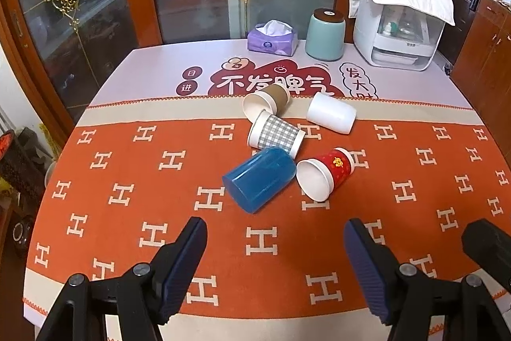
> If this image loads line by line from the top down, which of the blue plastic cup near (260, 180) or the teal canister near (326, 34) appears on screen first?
The teal canister
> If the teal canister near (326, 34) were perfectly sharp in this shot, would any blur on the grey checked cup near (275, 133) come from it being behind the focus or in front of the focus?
In front of the focus
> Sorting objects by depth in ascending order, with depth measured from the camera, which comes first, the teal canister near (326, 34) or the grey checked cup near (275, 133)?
The grey checked cup
